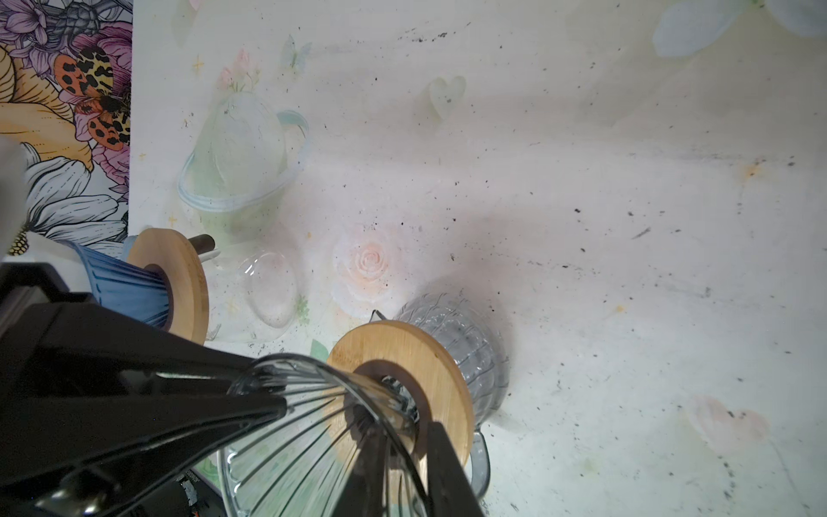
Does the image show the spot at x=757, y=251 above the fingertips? yes
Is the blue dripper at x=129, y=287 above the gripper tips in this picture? yes
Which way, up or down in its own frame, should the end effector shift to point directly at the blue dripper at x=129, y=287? down
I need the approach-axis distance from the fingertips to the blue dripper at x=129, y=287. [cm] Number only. 13.4
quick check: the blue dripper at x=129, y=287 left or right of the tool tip left
